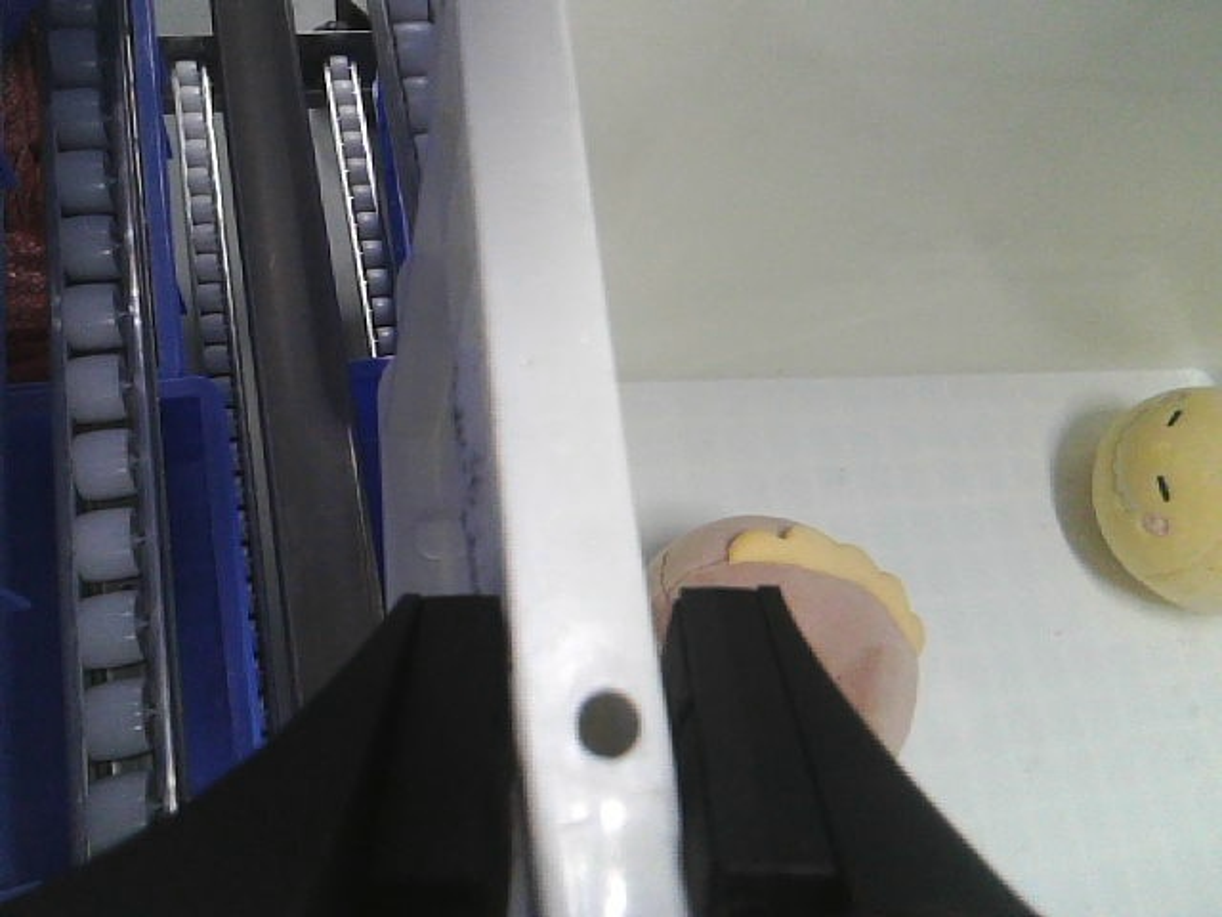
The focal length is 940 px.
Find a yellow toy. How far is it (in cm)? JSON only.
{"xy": [1159, 453], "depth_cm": 34.4}
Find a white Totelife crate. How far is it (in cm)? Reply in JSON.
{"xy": [842, 268], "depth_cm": 30.2}
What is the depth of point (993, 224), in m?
0.293
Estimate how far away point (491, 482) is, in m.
0.098
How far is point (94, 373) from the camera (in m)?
0.412
